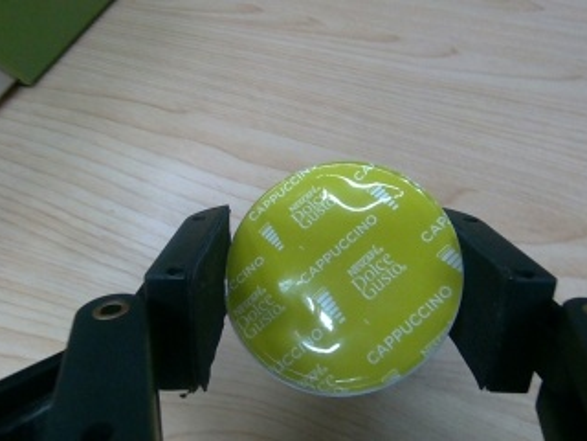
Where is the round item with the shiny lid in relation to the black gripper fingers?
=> The round item is between the two black gripper fingers.
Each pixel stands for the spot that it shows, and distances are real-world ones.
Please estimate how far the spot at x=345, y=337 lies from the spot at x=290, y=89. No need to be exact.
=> 6 inches
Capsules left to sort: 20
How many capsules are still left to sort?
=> 20 capsules
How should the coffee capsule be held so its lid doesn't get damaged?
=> Gently, by the sides or rim.
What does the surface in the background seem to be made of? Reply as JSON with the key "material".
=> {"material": "wood or wood-effect laminate"}
